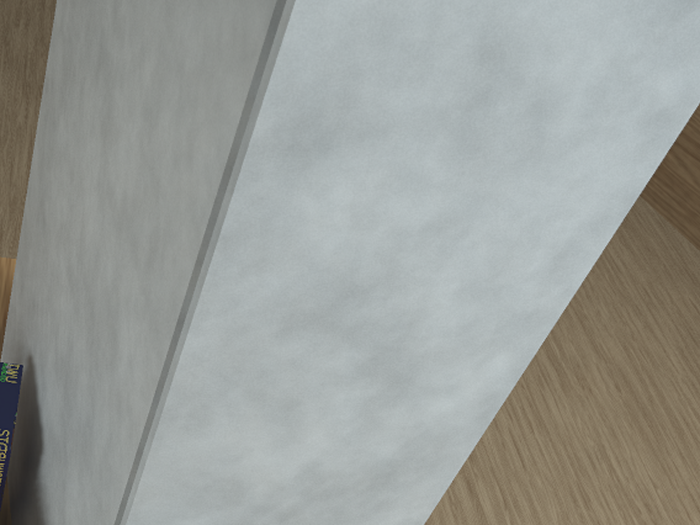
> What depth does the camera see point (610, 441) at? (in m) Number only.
2.267
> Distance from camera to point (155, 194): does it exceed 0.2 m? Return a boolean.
true
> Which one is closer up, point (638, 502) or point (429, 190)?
point (429, 190)
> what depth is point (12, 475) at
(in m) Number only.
0.862
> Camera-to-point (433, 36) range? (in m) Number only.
0.362
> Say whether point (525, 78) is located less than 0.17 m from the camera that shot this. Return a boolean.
false
